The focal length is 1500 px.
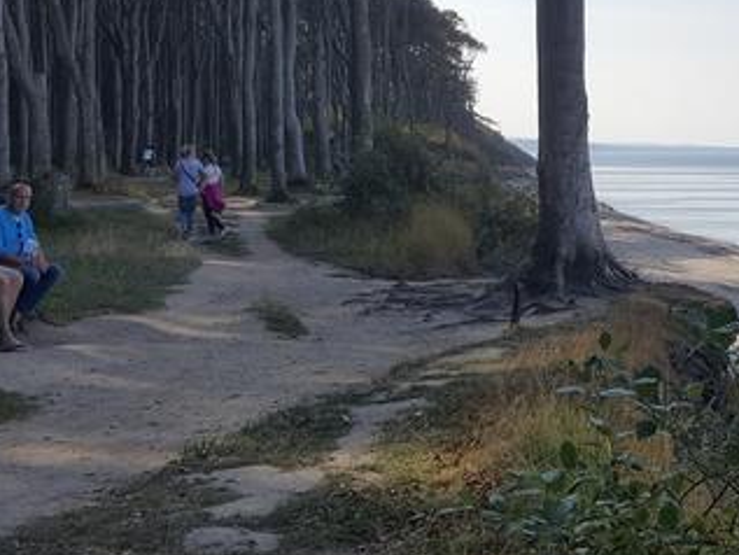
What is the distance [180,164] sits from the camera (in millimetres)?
23801

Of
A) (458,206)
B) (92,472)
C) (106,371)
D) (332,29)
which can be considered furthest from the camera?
(332,29)

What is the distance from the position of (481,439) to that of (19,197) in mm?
6796

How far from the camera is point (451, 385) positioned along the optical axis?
1018 centimetres

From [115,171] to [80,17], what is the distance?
9.82 m

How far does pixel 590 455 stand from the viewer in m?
5.36

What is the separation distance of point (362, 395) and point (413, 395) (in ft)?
1.68

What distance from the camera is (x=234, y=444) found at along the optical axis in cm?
893

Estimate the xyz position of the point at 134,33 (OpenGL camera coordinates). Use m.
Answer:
(-7.05, 7.47, -47.01)

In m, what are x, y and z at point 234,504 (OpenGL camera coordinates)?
(-0.60, -1.04, -7.29)

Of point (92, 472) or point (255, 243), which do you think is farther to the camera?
point (255, 243)

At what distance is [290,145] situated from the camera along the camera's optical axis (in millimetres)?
34603

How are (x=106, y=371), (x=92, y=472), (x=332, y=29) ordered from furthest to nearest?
(x=332, y=29), (x=106, y=371), (x=92, y=472)

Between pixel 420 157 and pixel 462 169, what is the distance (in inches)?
226

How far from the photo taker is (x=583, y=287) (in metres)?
15.7

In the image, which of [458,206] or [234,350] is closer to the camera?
[234,350]

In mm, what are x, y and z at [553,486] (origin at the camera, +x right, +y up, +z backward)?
(521, -583, -4260)

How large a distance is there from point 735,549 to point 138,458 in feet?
16.8

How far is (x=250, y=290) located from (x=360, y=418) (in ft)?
26.8

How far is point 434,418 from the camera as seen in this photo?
8982mm

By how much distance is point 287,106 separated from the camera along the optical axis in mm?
34591

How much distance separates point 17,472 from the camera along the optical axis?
844 centimetres

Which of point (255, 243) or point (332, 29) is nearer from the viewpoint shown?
point (255, 243)
